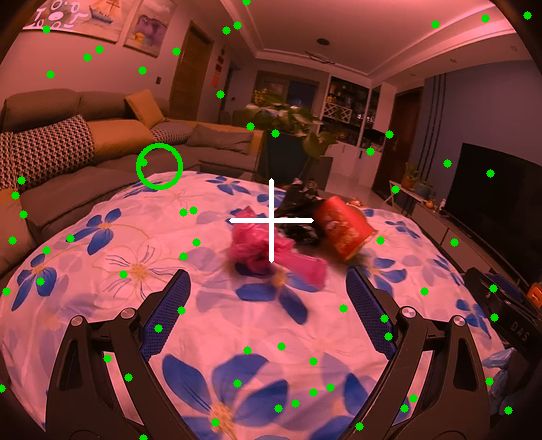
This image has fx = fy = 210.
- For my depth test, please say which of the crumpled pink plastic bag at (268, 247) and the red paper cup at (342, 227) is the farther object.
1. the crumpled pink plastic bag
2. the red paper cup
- 2.
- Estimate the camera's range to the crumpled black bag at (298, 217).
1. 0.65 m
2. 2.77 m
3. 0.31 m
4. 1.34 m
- 3.
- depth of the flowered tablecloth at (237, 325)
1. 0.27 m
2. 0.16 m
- 2.
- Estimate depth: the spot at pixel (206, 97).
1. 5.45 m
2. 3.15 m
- 2.
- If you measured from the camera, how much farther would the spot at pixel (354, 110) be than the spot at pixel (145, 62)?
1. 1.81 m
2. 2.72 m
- 2.
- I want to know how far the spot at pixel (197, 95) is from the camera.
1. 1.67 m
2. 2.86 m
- 2.
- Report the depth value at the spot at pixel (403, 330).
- 0.06 m
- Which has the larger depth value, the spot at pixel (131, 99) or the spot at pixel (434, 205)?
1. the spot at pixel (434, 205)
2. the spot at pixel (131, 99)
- 1.
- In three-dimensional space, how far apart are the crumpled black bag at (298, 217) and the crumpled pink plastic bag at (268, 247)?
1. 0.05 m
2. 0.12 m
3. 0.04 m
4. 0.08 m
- 2.
